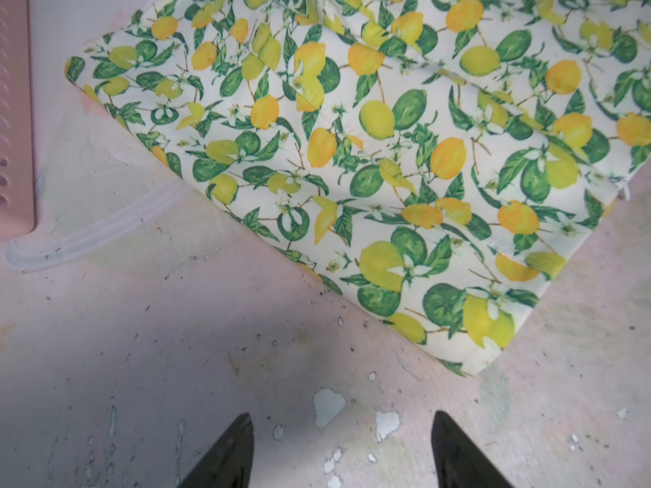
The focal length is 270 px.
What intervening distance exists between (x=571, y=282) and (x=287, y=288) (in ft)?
0.59

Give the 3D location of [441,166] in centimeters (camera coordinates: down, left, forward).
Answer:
(-4.6, -7.5, 17.5)

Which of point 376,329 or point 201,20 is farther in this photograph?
point 201,20

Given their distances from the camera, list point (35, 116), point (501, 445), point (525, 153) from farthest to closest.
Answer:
point (35, 116), point (525, 153), point (501, 445)

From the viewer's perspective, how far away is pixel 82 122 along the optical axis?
0.23 m

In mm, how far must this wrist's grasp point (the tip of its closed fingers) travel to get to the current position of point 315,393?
77

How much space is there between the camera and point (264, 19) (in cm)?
22.6

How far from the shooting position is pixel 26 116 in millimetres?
239

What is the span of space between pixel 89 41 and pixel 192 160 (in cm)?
15.5

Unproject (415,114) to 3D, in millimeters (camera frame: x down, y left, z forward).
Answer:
(-79, -60, 184)

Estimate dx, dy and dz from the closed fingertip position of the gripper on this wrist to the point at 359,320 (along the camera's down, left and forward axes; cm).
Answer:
(-1.2, -1.7, 7.9)

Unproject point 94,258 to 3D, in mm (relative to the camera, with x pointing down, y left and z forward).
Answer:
(10, 162, 202)

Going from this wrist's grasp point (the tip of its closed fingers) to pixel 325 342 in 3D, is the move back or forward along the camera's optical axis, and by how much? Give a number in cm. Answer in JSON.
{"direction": "forward", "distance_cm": 7.8}

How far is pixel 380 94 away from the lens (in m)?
0.19

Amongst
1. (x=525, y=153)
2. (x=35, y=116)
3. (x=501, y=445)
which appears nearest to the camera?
(x=501, y=445)

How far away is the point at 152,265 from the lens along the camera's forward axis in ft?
0.64

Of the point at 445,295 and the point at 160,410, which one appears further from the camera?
the point at 160,410

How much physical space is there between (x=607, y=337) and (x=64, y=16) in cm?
47.0

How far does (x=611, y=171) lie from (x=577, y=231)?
4.3 cm

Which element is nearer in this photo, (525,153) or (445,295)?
(445,295)

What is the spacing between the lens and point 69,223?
21.1 centimetres

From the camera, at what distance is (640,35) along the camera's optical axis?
17.6 centimetres

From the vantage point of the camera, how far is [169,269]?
7.61 inches

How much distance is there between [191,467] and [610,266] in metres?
0.28

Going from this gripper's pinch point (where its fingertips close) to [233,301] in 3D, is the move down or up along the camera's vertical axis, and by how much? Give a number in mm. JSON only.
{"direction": "up", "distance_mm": 21}

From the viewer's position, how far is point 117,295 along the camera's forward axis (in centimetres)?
19.3

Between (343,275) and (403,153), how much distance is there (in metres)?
0.09
